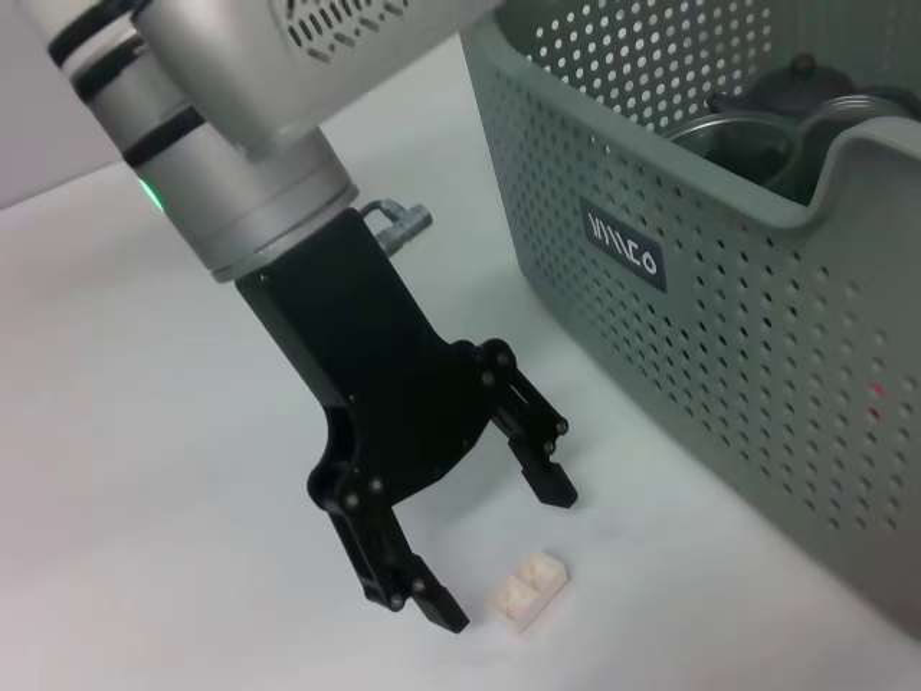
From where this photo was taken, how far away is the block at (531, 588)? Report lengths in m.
0.342
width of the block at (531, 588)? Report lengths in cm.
1.8
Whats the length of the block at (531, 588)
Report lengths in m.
0.030
